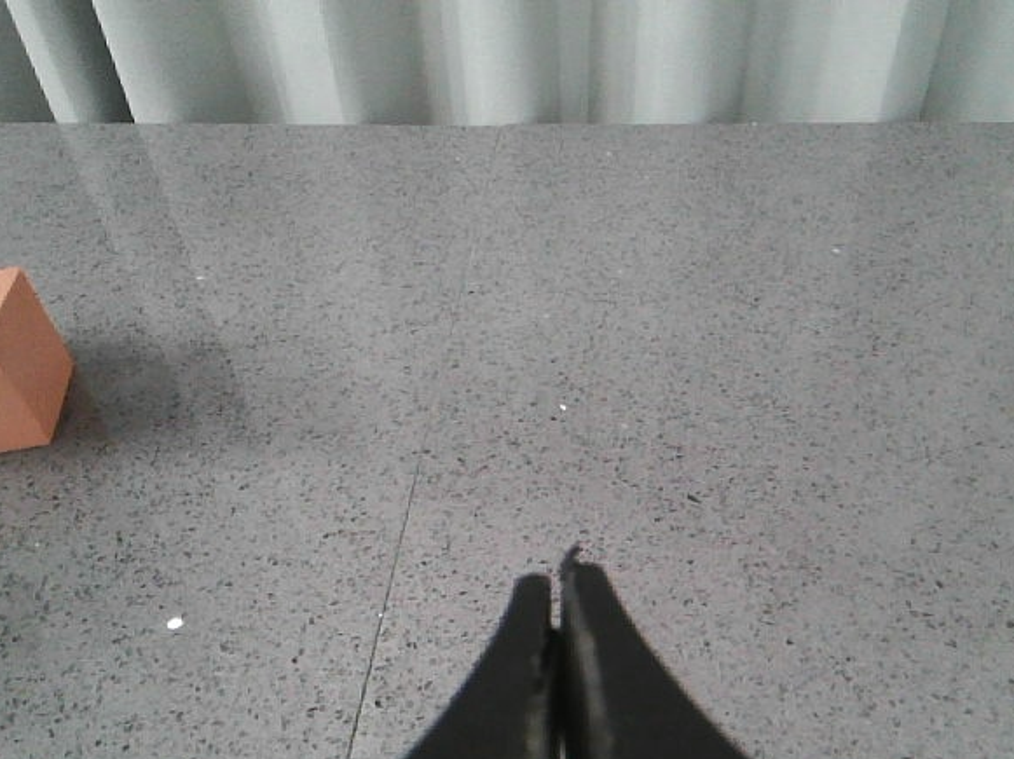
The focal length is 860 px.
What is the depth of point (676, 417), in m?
0.41
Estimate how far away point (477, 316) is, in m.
0.47
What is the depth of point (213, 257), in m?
0.52
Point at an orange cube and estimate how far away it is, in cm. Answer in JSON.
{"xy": [34, 365], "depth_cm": 40.4}
